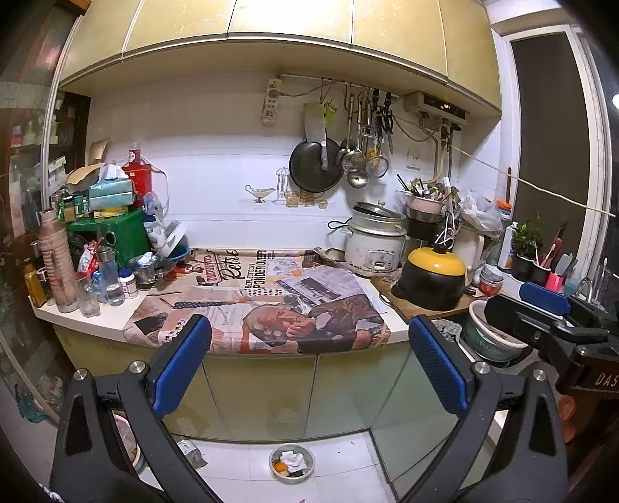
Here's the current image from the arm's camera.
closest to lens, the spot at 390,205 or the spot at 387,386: spot at 387,386
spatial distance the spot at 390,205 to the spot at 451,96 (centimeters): 63.2
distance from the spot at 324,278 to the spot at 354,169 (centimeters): 47.9
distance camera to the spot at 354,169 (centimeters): 97.7
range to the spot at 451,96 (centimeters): 75.4
